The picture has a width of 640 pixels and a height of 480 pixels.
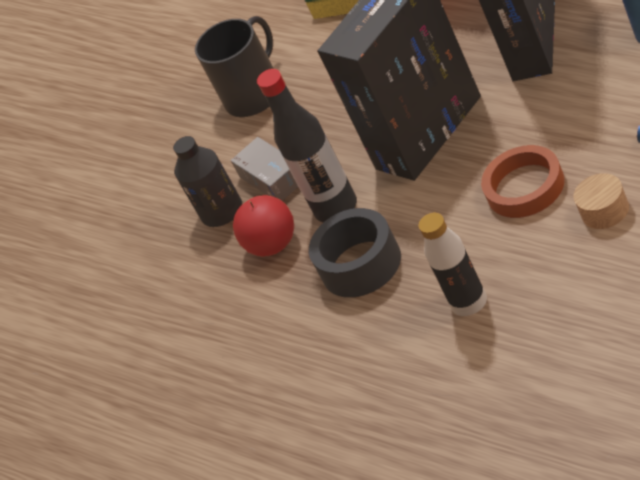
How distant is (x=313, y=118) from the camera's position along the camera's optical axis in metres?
2.698

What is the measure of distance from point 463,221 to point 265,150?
1.035 ft

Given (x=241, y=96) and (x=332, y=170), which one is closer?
(x=332, y=170)

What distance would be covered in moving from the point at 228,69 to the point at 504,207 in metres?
0.472

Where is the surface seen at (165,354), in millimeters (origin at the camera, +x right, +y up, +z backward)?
(-192, -142, -2729)

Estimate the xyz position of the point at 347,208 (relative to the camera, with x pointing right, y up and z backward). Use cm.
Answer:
(3.5, 4.0, -277.5)

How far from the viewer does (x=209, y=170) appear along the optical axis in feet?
9.174

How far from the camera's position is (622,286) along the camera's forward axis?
99.72 inches

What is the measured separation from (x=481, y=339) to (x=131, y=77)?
818mm

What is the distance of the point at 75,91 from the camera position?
10.379ft

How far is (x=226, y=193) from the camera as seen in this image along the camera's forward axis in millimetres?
2829

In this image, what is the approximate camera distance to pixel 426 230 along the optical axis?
2504mm

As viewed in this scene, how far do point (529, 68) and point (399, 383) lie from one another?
50.0 cm

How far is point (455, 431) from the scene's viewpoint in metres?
2.476

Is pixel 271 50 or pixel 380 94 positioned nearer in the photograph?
pixel 380 94

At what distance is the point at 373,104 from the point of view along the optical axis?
2692mm
